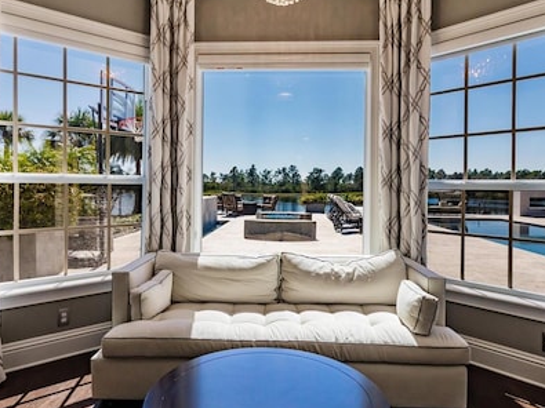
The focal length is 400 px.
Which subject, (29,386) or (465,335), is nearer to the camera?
(29,386)

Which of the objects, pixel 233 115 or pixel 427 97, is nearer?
pixel 427 97

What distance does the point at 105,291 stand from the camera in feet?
9.97

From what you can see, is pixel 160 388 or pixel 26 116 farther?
pixel 26 116

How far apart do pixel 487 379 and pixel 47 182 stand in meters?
3.26

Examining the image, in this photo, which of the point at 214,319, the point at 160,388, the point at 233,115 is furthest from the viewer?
the point at 233,115

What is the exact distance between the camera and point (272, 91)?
3.36 m

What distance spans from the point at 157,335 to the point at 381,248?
70.9 inches

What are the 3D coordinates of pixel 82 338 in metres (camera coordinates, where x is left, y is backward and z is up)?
(1.39, -2.92, -0.98)

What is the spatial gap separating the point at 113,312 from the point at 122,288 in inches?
6.3

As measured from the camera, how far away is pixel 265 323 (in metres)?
2.41

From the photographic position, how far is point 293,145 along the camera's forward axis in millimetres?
3407

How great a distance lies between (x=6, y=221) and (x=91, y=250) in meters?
0.60

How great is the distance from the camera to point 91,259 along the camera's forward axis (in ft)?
10.0

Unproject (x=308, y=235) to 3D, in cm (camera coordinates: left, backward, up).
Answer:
(-31, -347, -27)

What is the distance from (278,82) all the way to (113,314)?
86.1 inches

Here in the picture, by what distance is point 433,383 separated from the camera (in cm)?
216

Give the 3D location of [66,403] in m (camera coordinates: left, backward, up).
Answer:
(1.16, -2.26, -1.12)

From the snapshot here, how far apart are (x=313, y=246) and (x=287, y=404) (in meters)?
2.03

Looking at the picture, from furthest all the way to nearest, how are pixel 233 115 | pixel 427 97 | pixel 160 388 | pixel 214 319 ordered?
pixel 233 115
pixel 427 97
pixel 214 319
pixel 160 388

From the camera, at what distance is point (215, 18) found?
318cm

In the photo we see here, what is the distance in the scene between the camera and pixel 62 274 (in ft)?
9.56

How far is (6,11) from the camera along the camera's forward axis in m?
2.48
